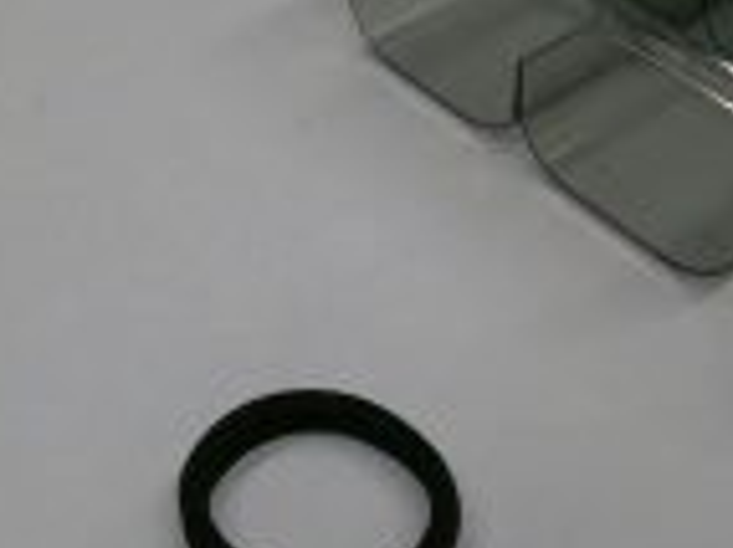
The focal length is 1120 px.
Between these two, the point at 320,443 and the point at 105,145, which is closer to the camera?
the point at 320,443

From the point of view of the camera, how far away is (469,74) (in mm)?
251

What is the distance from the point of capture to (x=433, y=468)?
0.190 m

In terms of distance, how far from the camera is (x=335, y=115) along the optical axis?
0.265 meters

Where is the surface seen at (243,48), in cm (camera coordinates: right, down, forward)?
(-3.1, -5.7, 28.4)

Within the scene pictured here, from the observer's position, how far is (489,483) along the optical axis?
19.3 centimetres

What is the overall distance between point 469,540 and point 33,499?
76 mm

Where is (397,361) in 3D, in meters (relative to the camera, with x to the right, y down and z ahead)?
(0.006, 0.017, 0.213)

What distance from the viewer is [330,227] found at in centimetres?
23.8

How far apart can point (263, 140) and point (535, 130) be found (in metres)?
0.062

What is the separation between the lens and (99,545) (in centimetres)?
18.8

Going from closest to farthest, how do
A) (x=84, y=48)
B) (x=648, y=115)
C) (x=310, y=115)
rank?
(x=648, y=115), (x=310, y=115), (x=84, y=48)

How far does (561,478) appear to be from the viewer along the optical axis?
19.3cm

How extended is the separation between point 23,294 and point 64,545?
0.200 ft

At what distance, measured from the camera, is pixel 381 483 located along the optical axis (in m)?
0.193

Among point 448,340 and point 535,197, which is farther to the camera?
point 535,197

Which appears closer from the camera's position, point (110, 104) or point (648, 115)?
point (648, 115)

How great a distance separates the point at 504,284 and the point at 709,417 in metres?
0.049

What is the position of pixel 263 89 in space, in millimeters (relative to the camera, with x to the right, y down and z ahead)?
(-25, -44, 273)

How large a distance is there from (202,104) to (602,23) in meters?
0.104

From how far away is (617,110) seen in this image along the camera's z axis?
8.54 inches

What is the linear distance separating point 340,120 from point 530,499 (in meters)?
0.110

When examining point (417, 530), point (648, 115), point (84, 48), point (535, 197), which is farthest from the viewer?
point (84, 48)
